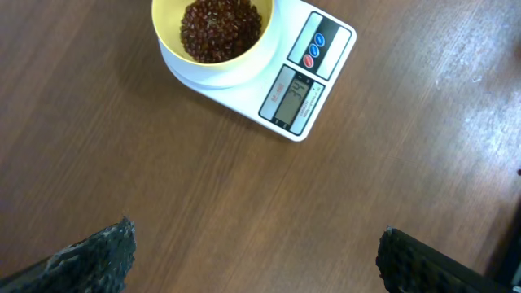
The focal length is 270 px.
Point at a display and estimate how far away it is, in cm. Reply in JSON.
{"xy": [295, 94], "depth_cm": 30.7}
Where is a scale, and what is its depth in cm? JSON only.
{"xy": [279, 98], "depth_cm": 30.6}
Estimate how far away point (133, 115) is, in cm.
33.9
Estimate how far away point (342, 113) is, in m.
0.320
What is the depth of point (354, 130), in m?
0.317
